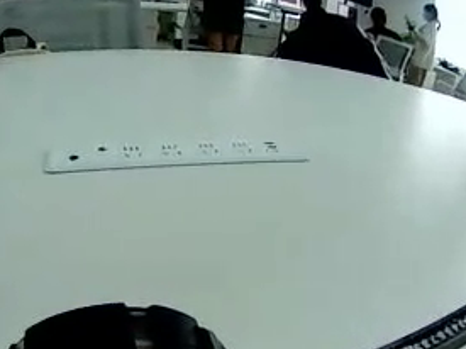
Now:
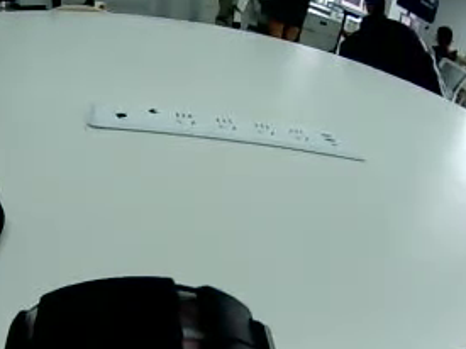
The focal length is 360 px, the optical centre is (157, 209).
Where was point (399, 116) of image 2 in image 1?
[342, 108]
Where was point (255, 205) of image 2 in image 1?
[206, 223]
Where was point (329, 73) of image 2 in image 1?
[272, 79]
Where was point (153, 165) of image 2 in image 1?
[108, 201]
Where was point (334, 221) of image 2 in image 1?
[283, 224]
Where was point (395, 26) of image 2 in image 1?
[333, 19]
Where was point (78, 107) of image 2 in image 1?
[33, 155]
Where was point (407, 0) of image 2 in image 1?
out of view
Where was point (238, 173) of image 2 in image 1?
[187, 195]
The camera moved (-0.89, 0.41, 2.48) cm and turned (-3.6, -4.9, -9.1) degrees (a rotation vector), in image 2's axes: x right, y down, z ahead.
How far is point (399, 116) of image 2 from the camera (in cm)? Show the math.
Match in image 1: (342, 108)
Lens distortion: too large to triangulate
Depth by eye: about 53.4 cm
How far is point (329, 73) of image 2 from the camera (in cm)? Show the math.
Match in image 1: (272, 79)
Lens distortion: too large to triangulate
Depth by eye: about 64.6 cm
